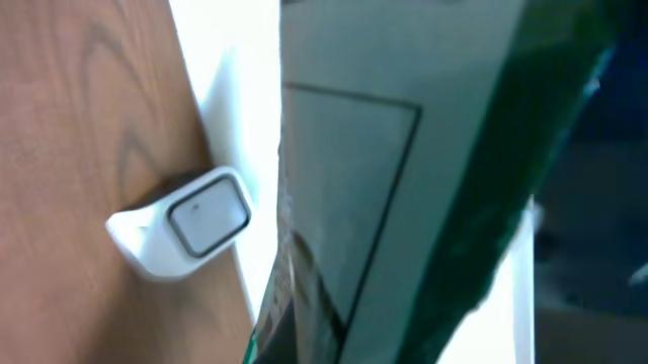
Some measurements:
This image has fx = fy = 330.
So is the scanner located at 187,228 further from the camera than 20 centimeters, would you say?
Yes.
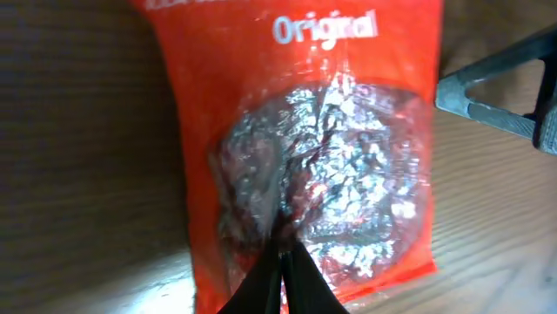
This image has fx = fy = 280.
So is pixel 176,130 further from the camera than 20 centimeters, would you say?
No.
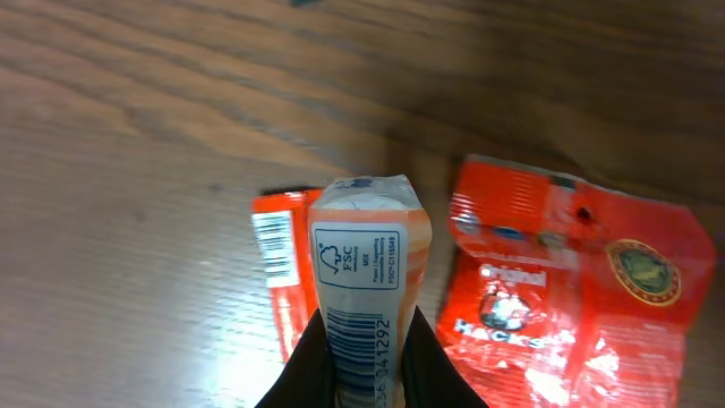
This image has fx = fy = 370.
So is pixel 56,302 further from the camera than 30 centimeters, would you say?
No.
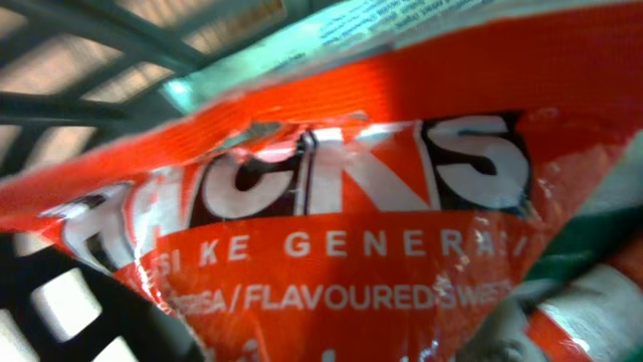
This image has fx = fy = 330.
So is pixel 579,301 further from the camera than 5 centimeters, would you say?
Yes.
